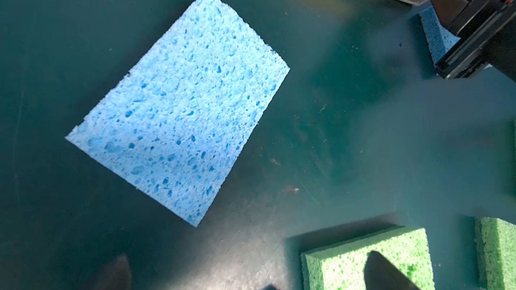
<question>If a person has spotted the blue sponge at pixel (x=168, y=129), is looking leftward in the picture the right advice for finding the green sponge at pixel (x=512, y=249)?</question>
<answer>no</answer>
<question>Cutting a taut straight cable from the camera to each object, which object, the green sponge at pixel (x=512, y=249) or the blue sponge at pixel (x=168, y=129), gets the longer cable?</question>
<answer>the green sponge</answer>
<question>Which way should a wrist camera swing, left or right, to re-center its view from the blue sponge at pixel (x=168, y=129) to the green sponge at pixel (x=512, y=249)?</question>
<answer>right</answer>
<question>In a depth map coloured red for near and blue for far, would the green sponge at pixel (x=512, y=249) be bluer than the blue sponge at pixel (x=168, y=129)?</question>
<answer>yes</answer>
